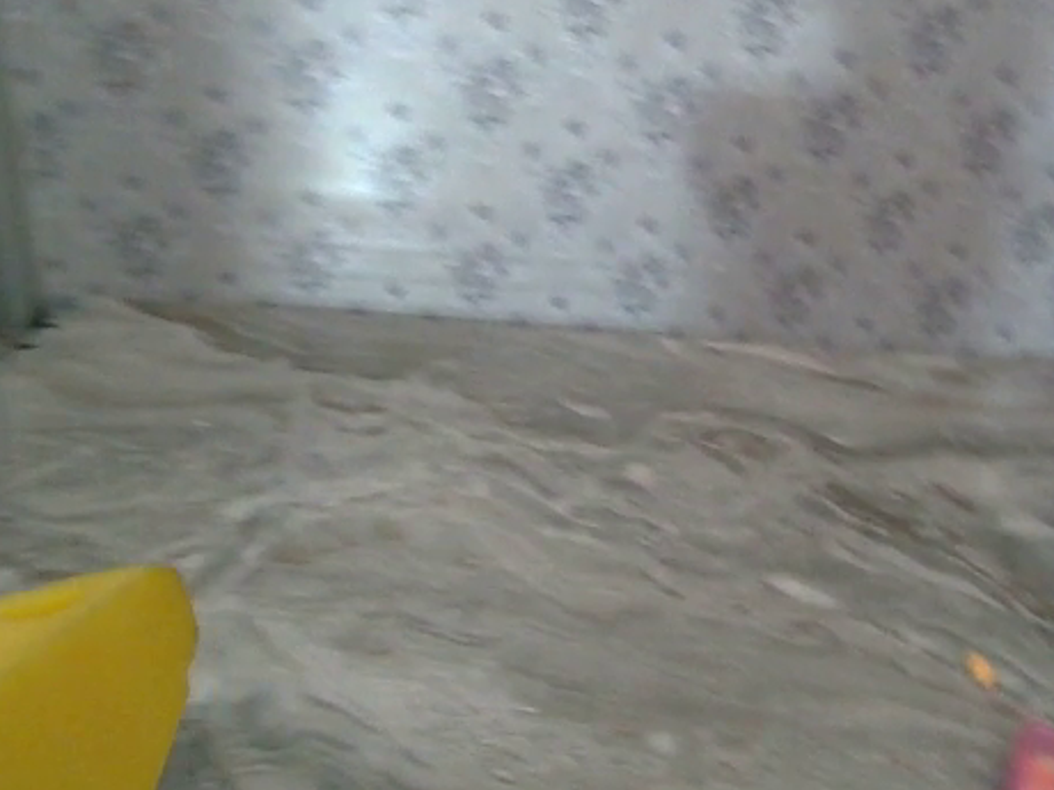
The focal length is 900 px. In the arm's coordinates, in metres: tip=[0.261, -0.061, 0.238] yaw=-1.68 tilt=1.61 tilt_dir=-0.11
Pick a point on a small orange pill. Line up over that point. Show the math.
Small orange pill: pixel (981, 669)
Where the gripper would land: below the image
Gap right in the image ≈ 0.182 m
Gap up in the image ≈ 0.226 m
Image right, in the arm's axes = (cos(yaw), sin(yaw)) = (cos(-1.68), sin(-1.68)) = (-0.109, -0.994)
Image up, in the arm's axes = (-sin(yaw), cos(yaw)) = (0.994, -0.109)
Move = gap right × image right + gap up × image up = 0.182 × (-0.109, -0.994) + 0.226 × (0.994, -0.109) = (0.205, -0.206) m
Target = tip + move = (0.261, -0.061) + (0.205, -0.206) = (0.466, -0.267) m
Length of the move = √(0.205² + (-0.206)²) = 0.291 m
Lined up to begin with (within 0.02 m)? 0.291 ≥ 0.02, so no
